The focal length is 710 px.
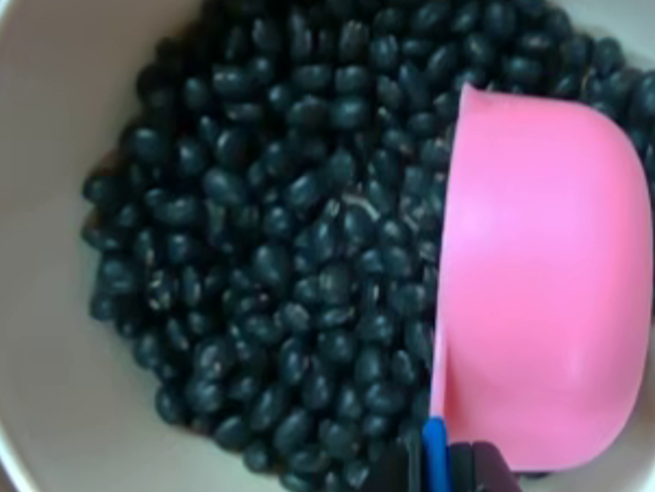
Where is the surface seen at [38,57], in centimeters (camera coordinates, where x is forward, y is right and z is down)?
(15.2, -5.7, -3.8)

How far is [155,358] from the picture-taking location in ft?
0.579

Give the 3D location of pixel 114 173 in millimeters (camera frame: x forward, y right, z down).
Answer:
(175, -49, -17)

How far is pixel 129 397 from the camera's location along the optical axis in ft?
0.572

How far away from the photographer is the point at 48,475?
0.150 metres

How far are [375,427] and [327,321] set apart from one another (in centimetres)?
2.8

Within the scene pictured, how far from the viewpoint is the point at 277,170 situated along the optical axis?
0.173 m

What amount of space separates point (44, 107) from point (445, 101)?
0.288 ft

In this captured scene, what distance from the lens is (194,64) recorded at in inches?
6.74

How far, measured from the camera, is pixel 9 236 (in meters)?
0.159

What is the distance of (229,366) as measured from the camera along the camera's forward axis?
0.176m

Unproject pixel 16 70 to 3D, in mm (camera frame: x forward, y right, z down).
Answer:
(150, -61, -35)

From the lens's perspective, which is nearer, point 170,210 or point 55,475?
point 55,475

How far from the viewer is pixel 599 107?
0.153 meters

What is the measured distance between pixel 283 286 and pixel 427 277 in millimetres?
35

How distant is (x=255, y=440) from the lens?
0.180 m

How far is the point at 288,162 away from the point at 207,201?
0.022 meters

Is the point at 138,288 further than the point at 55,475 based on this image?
Yes

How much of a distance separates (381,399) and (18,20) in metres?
0.111
